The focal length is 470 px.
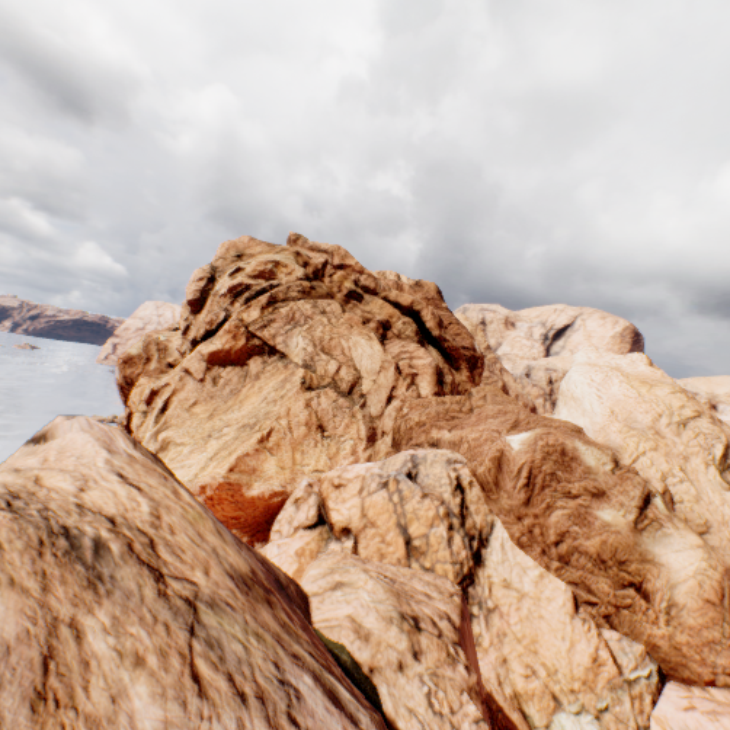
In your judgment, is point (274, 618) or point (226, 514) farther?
point (226, 514)

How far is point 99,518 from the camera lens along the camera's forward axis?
426cm

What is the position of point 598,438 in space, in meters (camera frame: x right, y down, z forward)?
(18.28, 5.72, 35.79)

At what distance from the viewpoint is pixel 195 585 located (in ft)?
13.5

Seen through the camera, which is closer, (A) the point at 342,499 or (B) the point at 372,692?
(B) the point at 372,692

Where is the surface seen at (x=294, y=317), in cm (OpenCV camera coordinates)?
(-591, -406, 3984)

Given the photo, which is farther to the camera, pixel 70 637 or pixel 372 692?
pixel 372 692

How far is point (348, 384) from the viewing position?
38.5 meters

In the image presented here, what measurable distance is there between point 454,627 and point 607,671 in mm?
20656

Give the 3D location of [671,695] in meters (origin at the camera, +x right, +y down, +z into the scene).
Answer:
(15.56, 16.73, 23.84)

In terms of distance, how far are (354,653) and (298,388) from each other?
29550 millimetres

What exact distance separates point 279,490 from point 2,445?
250ft

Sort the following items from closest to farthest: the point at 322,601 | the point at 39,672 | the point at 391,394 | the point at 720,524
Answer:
1. the point at 39,672
2. the point at 322,601
3. the point at 720,524
4. the point at 391,394

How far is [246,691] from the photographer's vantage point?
3.47m

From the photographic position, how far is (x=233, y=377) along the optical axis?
3872 cm

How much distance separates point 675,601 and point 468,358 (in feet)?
104

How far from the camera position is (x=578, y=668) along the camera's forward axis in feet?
77.4

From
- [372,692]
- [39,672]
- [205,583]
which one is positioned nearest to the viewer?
[39,672]

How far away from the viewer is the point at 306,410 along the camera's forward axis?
35770 mm

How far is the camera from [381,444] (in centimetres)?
3761

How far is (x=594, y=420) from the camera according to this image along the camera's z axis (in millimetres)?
36614

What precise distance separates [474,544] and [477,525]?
3.86 ft

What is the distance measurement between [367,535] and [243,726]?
2579 centimetres
